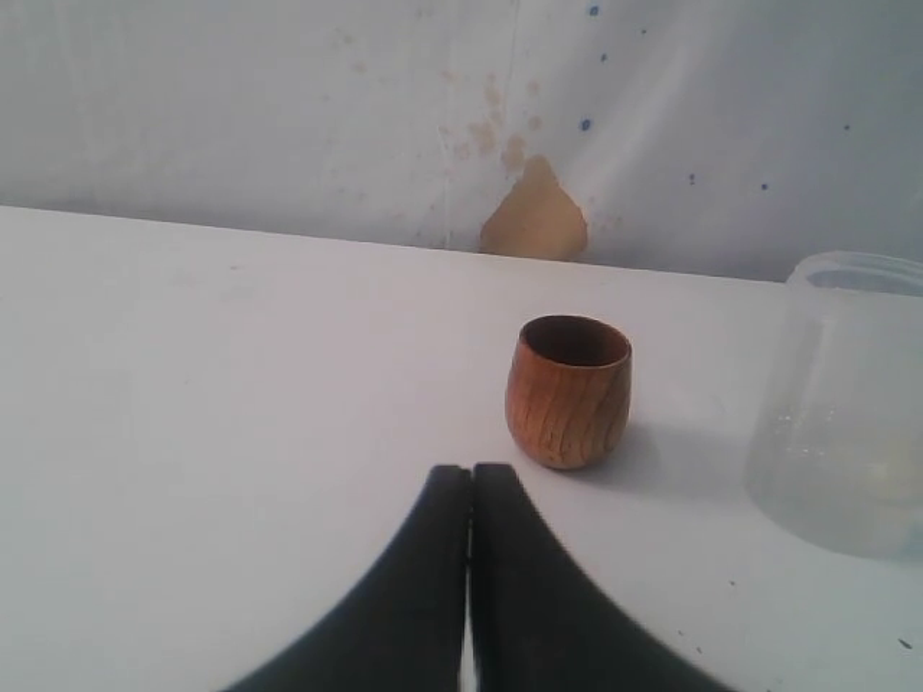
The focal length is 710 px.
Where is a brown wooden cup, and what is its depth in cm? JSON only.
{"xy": [568, 388], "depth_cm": 38.9}
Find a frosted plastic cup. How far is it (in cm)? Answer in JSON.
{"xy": [834, 464], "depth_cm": 37.2}
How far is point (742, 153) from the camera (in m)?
0.71
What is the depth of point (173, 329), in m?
0.56
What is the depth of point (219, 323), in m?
0.58
